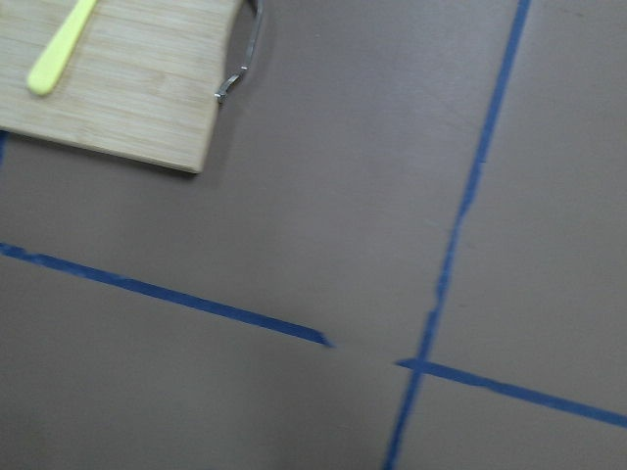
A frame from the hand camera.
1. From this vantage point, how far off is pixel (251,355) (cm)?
Roughly 37.7 centimeters from the viewpoint.
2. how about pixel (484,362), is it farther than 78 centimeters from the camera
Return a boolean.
False
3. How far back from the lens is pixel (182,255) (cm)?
About 38.0 centimeters from the camera.
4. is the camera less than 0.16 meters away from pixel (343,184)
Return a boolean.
False
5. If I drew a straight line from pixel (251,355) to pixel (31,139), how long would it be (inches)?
My estimate is 10.3 inches.
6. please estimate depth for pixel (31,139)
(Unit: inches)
Roughly 15.2 inches from the viewpoint.
